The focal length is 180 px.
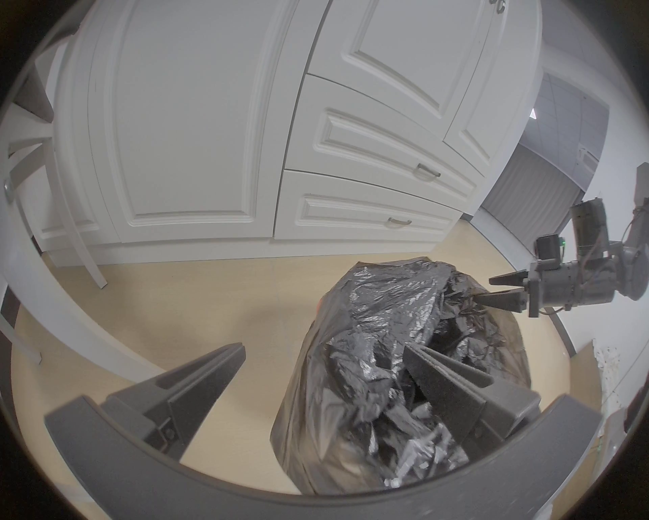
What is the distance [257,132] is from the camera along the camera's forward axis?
25.7 centimetres

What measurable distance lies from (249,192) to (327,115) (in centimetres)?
21.8

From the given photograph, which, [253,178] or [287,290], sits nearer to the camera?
[253,178]

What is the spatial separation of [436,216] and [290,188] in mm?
582

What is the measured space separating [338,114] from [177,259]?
51.6 centimetres

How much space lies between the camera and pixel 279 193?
36.3cm

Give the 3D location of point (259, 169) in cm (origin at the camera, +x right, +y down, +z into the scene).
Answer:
(-12.7, -17.9, 30.9)

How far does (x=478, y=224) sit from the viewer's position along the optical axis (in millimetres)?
1842

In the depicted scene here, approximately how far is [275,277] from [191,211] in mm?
265

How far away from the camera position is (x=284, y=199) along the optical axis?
0.376 meters

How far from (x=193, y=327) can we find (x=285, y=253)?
312 millimetres

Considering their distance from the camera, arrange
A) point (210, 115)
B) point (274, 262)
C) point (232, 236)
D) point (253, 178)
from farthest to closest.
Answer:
point (274, 262)
point (232, 236)
point (253, 178)
point (210, 115)

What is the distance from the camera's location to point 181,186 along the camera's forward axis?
0.268 m

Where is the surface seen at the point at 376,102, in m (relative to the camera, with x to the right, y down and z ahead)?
(0.107, -0.318, 0.267)

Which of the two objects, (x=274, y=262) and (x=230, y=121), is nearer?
(x=230, y=121)

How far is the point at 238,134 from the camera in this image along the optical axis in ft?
0.812

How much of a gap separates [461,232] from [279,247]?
5.632 feet

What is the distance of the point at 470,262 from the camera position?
0.965 m

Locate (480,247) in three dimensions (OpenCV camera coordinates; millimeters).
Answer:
(1495, -124, 1317)

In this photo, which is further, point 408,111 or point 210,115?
point 408,111

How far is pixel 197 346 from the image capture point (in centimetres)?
28.3

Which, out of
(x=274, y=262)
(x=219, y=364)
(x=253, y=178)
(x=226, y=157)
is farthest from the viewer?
(x=274, y=262)

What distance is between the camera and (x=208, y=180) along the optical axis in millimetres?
285
